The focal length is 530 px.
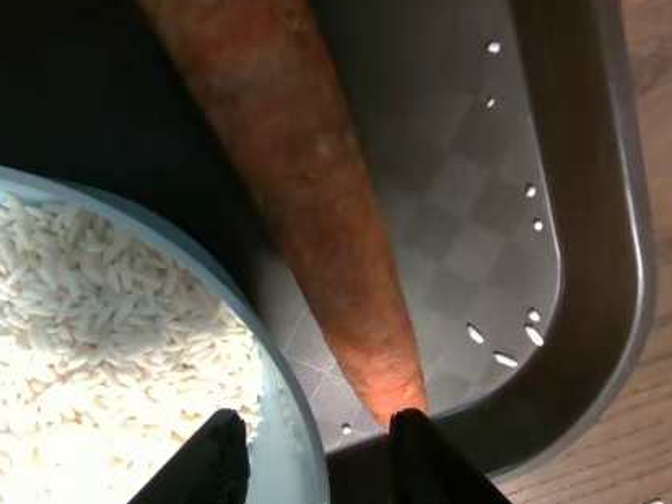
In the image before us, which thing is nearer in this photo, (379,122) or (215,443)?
(215,443)

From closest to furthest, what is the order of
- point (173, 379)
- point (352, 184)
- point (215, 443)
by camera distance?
point (215, 443), point (352, 184), point (173, 379)

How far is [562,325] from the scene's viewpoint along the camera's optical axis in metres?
0.135

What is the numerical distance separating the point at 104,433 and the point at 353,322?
0.217 ft

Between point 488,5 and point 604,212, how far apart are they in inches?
2.04

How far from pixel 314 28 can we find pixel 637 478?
158mm

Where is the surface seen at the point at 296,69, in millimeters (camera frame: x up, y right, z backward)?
(31, -7, -89)

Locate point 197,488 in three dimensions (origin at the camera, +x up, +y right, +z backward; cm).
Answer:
(-2.9, -1.7, -6.5)

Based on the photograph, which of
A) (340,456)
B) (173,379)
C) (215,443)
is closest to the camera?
(215,443)

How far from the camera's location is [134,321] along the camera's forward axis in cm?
11.7

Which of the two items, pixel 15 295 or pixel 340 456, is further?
pixel 340 456

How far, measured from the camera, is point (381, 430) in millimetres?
141

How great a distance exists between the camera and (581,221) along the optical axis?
0.410 feet

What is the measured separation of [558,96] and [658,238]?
2.02 inches

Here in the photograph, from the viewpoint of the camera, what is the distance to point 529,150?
4.85 inches

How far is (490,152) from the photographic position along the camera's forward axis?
122 mm

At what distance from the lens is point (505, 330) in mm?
136

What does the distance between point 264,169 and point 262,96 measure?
0.51 inches

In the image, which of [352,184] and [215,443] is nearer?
[215,443]

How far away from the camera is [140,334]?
118 mm

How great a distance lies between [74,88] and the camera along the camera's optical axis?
107 millimetres

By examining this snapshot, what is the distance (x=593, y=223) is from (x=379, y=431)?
0.243ft

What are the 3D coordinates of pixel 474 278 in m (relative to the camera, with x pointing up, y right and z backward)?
(-0.007, 0.034, -0.131)
